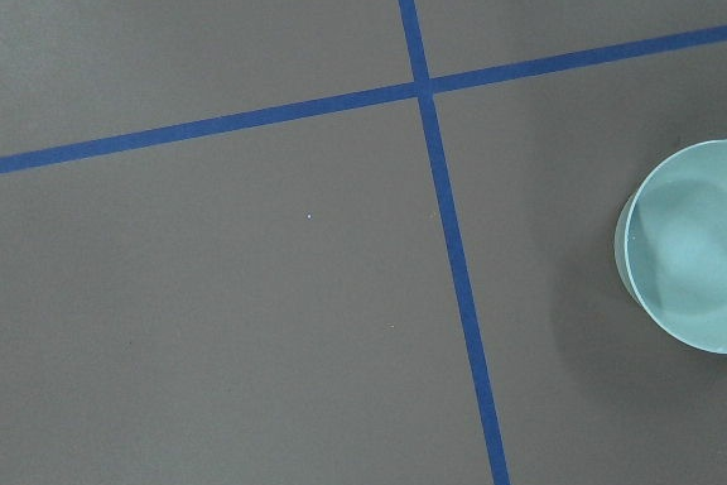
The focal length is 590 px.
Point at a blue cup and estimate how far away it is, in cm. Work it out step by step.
Pixel: (711, 236)
Endpoints: (711, 142), (711, 351)
Size in pixels = 351 - 142 = 209 px
Physical size: about 12.6 cm
Depth = focal length * physical size / size in pixels = 590 * 12.6 / 209 = 35.6 cm
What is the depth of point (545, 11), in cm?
38.3
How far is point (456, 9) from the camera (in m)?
0.381
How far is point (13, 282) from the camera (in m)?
0.366
